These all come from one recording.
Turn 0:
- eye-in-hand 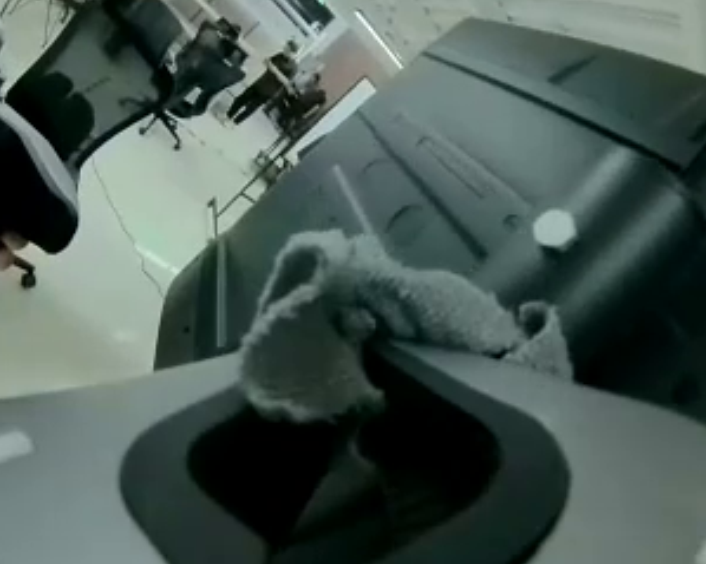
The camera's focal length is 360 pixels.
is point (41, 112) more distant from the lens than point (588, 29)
no

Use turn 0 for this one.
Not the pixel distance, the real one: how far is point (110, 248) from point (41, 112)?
0.999 metres

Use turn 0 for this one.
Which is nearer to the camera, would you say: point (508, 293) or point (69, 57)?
point (508, 293)

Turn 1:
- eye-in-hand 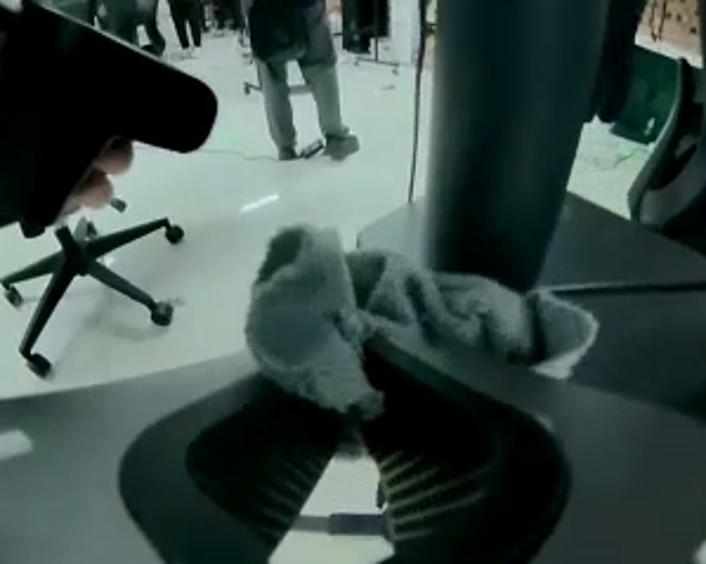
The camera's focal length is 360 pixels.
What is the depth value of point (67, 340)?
0.961 metres

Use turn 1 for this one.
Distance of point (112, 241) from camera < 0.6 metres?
no

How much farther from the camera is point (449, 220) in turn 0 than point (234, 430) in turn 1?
0.122 metres

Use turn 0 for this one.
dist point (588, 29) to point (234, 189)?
3.460 metres

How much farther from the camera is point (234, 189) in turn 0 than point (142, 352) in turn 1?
2.641 metres

